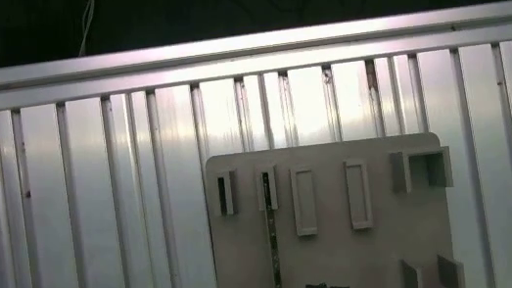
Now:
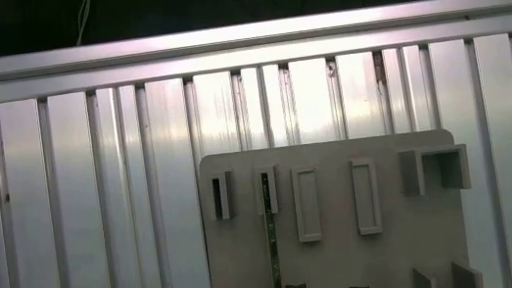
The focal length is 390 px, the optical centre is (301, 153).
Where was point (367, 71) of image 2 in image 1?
[360, 78]
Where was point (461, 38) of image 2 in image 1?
[447, 48]
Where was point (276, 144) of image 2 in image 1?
[276, 146]
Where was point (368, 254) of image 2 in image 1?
[360, 247]
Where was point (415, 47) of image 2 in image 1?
[404, 56]
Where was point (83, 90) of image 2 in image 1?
[98, 96]
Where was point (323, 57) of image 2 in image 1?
[319, 65]
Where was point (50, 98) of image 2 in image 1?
[68, 103]
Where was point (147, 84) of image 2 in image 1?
[157, 90]
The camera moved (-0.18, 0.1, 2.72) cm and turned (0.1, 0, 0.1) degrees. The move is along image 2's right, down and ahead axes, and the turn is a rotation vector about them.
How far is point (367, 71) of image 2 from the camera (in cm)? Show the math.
Match in image 1: (360, 78)
Lens distortion: small
With the camera's turn undone = (360, 78) rotated by (-0.1, 0, -0.1) degrees = (360, 79)
Parallax in y = 79 − 71 = 8 px, too small to triangulate
Depth ≈ 32.4 cm
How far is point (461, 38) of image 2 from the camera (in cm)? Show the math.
Match in image 1: (447, 48)
Lens distortion: small
With the camera's turn undone = (447, 48) rotated by (-0.1, 0, -0.1) degrees = (447, 48)
Parallax in x = 447 − 461 = -14 px
Pixels from centre = 447 − 301 = 146 px
Depth = (focal length × move right − pixels from centre × move ahead) ÷ parallax = (390 × (-0.18) − 146 × 2.72) ÷ (-14) = (-70.2 − 397.12) ÷ (-14) = -467.32 ÷ (-14) = 33.4 cm
